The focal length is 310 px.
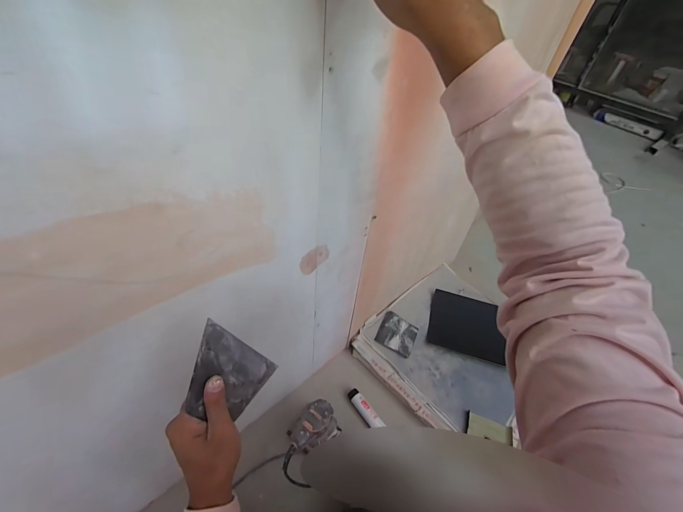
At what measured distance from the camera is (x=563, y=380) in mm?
217

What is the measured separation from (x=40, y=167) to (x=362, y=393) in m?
0.876

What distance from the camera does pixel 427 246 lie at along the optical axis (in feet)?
3.228

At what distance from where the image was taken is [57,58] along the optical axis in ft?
0.690

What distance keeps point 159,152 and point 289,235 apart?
22.8cm

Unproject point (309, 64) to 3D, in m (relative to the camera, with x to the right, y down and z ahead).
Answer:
(-0.036, -0.211, 0.346)

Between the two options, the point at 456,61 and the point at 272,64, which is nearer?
the point at 456,61

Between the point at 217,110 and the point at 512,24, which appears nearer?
the point at 217,110

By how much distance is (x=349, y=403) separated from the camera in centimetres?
90.8

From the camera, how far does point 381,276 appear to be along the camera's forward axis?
879 millimetres

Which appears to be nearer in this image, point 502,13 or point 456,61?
point 456,61

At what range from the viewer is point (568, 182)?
24.6 centimetres

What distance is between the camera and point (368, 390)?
929mm

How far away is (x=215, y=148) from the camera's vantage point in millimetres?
326

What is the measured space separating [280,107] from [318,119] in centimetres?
5.8

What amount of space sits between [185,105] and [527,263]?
33.9cm

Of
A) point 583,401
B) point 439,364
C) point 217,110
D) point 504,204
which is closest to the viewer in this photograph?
point 583,401

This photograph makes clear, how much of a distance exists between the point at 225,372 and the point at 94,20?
0.356 metres

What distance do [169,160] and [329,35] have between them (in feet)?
0.701

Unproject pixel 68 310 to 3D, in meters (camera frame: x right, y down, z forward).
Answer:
(-0.286, 0.058, 0.329)

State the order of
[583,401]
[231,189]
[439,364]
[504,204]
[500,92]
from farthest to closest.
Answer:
[439,364]
[231,189]
[504,204]
[500,92]
[583,401]

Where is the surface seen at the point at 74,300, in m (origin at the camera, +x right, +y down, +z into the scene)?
(-0.279, 0.046, 0.328)

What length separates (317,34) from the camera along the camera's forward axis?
33.0 centimetres
